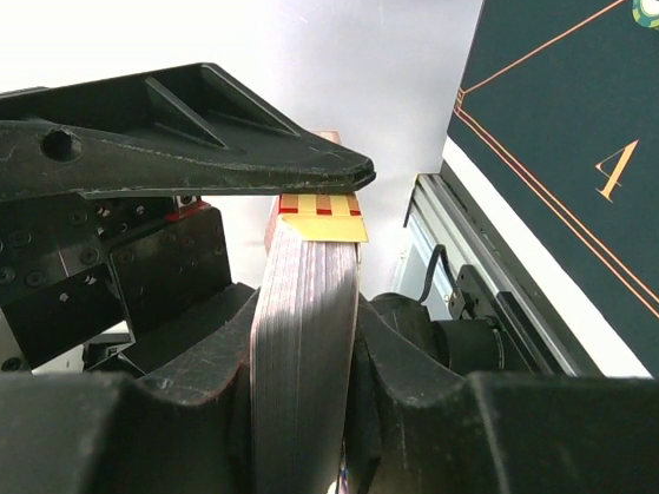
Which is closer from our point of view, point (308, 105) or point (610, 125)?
point (610, 125)

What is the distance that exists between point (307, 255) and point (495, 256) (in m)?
0.425

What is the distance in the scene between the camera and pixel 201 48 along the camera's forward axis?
52.4 cm

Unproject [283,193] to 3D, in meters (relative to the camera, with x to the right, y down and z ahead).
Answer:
(-0.012, -0.014, 0.123)

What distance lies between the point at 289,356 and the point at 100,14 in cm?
54.3

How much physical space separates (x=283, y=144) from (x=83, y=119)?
59 millimetres

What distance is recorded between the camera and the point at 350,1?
51.4cm

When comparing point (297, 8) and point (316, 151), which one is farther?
point (297, 8)

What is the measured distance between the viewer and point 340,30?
531mm

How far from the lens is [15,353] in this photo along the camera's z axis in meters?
0.158

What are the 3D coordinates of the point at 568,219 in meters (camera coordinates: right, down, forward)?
(0.187, -0.021, 0.365)

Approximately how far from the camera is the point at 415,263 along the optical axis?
68.3 cm

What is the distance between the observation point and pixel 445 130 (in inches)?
24.75

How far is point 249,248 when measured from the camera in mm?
697

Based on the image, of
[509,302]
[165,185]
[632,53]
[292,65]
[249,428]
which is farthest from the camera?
[292,65]

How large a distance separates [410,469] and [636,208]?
0.315 m

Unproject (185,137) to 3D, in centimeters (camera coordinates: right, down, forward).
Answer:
(-4.3, -3.3, 13.7)

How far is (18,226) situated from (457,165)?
0.492 metres

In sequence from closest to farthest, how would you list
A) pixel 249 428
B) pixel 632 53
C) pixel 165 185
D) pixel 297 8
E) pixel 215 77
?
pixel 249 428 → pixel 165 185 → pixel 215 77 → pixel 632 53 → pixel 297 8

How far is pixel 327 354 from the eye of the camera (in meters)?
0.086

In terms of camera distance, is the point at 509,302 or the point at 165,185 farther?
the point at 509,302

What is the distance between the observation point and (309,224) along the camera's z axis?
0.104 metres

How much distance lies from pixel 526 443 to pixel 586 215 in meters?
0.364
